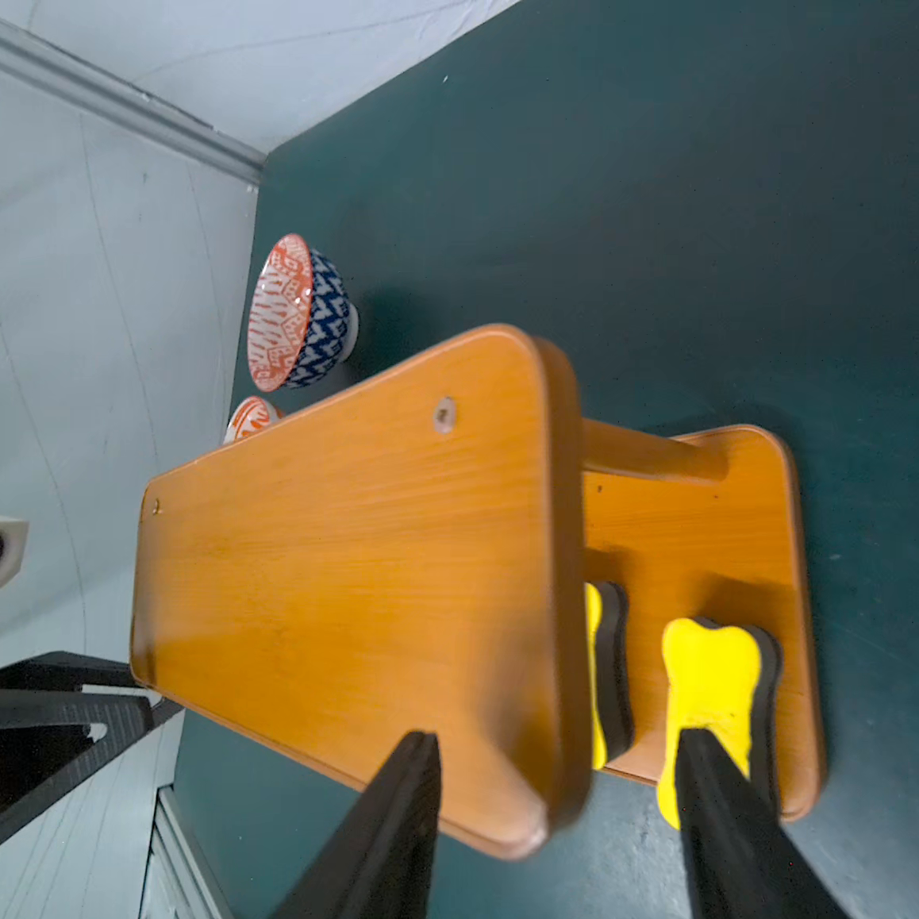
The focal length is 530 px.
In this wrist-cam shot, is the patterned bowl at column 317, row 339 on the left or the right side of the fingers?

left

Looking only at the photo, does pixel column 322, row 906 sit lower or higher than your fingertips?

lower

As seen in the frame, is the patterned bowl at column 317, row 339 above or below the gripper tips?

above

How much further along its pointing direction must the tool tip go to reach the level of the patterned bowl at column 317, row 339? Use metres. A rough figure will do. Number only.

0.34

